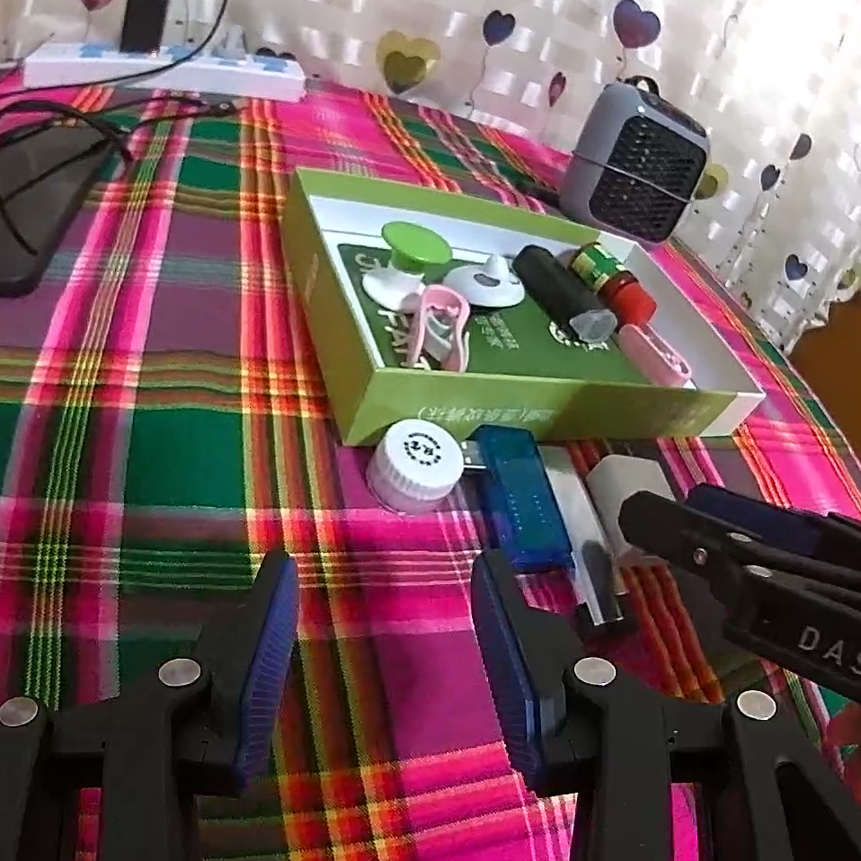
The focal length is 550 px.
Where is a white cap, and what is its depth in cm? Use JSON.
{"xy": [415, 457], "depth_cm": 16.7}
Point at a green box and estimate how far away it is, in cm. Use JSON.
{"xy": [526, 417], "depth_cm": 19.6}
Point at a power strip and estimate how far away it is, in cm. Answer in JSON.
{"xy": [244, 79], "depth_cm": 39.5}
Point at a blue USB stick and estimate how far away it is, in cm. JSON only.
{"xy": [517, 495], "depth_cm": 17.5}
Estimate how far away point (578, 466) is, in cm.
21.5
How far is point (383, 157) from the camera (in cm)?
38.7
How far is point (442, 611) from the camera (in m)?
0.15
